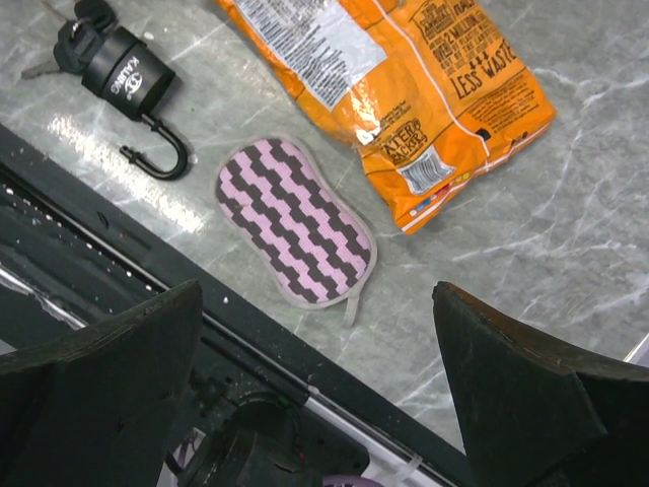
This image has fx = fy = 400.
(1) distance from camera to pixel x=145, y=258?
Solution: Roughly 35.2 centimeters from the viewpoint.
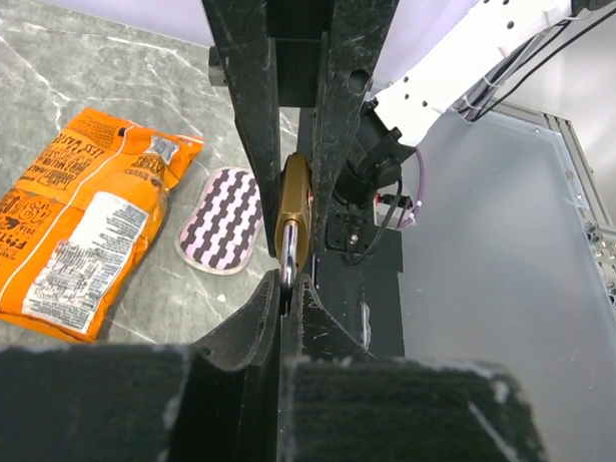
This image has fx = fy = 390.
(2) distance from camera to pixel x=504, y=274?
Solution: Roughly 59.3 centimeters from the viewpoint.
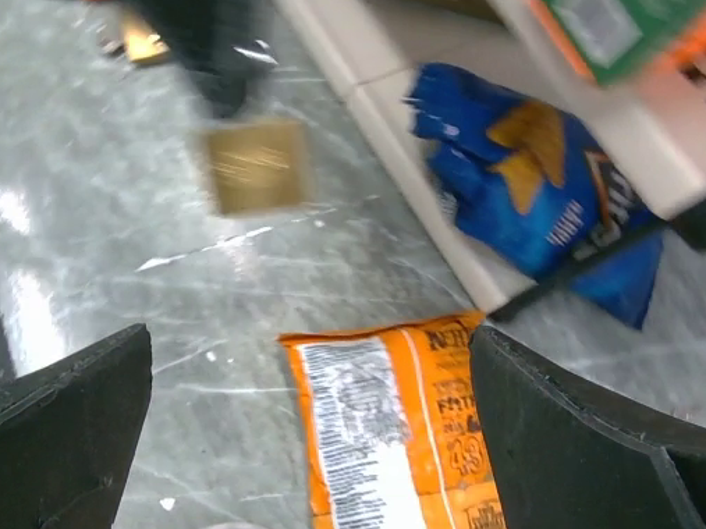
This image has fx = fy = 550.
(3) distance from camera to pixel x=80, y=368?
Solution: Roughly 10.6 centimeters from the viewpoint.
